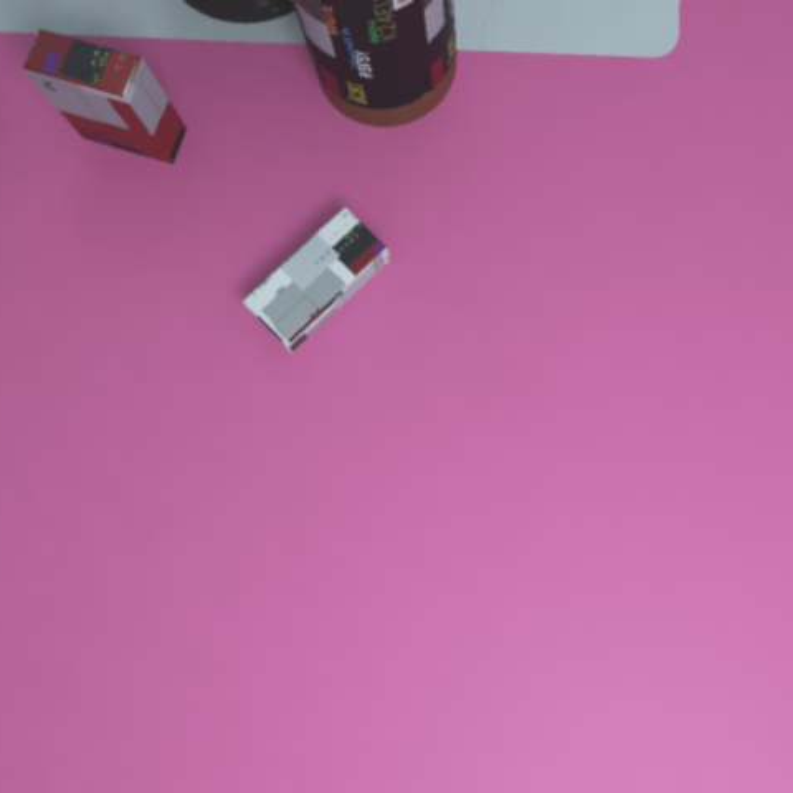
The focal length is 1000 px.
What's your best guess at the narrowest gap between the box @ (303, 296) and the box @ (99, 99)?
69 mm
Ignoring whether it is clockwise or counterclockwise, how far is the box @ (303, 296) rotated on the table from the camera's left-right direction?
44°
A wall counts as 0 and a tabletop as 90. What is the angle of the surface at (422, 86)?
0°
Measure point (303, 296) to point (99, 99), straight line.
101 mm
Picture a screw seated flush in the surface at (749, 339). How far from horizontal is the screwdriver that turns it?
90°
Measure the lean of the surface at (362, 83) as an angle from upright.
0°
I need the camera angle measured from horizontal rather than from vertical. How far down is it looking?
77°
